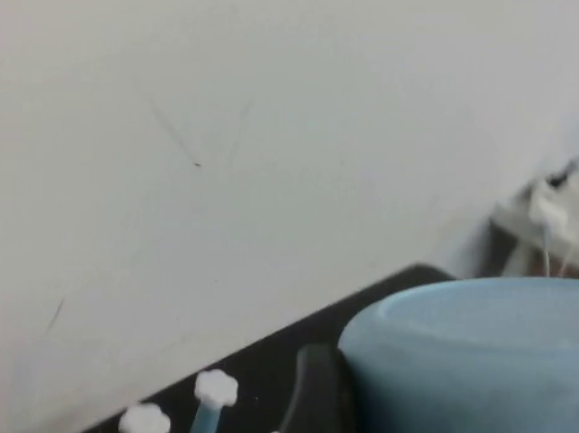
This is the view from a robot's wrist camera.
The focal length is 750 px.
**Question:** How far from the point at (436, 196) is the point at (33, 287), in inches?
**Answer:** They're about 22.2 inches apart.

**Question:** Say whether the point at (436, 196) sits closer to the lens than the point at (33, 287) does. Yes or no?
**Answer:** No

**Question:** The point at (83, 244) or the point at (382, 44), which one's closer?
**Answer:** Going with the point at (83, 244).

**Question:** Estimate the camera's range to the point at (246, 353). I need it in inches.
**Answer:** 33.1 inches or so.

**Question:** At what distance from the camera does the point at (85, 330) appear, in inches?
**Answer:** 23.6 inches.

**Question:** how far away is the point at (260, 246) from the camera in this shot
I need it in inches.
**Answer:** Approximately 28.4 inches.

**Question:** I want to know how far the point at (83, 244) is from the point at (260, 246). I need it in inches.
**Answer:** About 8.3 inches.

